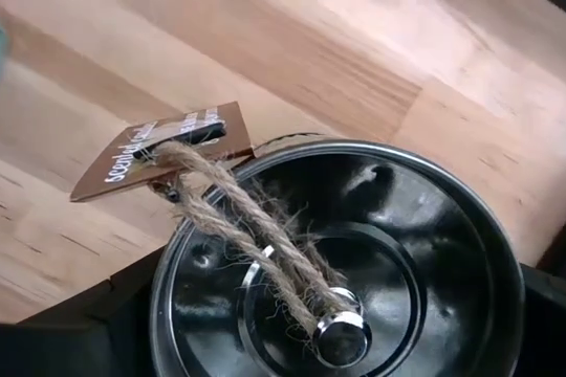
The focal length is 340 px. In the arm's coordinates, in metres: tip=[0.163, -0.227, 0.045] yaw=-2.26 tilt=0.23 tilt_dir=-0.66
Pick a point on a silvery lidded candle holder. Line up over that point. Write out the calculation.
Silvery lidded candle holder: at (369, 230)
Where the gripper would land: (323, 249)
Gap right in the picture ≈ 0.008 m
Gap up in the picture ≈ 0.014 m
Picture right, in the arm's axes = (cos(yaw), sin(yaw)) = (cos(-2.26), sin(-2.26)) = (-0.636, -0.772)
Picture up, in the arm's axes = (-sin(yaw), cos(yaw)) = (0.772, -0.636)
Move = gap right × picture right + gap up × picture up = 0.008 × (-0.636, -0.772) + 0.014 × (0.772, -0.636) = (0.006, -0.015) m
Goal = tip + move = (0.163, -0.227) + (0.006, -0.015) = (0.169, -0.242) m
Distance to move = √(0.006² + (-0.015)²) = 0.016 m
Already lined up (within 0.02 m)? 0.016 < 0.02, so yes
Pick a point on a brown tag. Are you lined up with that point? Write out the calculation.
Brown tag: at (139, 171)
Where the gripper would land: (323, 249)
Gap right in the picture ≈ -0.046 m
Gap up in the picture ≈ 0.027 m
Picture right, in the arm's axes = (cos(yaw), sin(yaw)) = (cos(-2.26), sin(-2.26)) = (-0.636, -0.772)
Picture up, in the arm's axes = (-sin(yaw), cos(yaw)) = (0.772, -0.636)
Move = gap right × picture right + gap up × picture up = -0.046 × (-0.636, -0.772) + 0.027 × (0.772, -0.636) = (0.050, 0.018) m
Goal = tip + move = (0.163, -0.227) + (0.050, 0.018) = (0.213, -0.209) m
Distance to move = √(0.050² + 0.018²) = 0.053 m
Lined up (within 0.02 m)? 0.053 ≥ 0.02, so no
